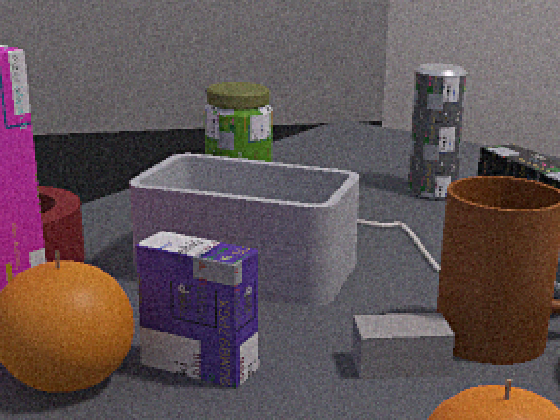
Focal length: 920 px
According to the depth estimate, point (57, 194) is 796 millimeters from the camera.
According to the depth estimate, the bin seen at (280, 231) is 688 millimeters from the camera.
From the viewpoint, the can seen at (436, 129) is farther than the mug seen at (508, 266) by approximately 346 millimeters.
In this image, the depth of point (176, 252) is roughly 567 millimeters.
